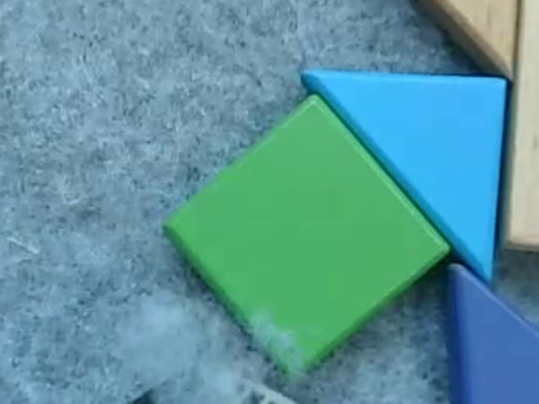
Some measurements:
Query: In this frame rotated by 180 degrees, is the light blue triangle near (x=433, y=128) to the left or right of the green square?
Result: left
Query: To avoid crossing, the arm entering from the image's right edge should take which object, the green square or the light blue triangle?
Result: the light blue triangle
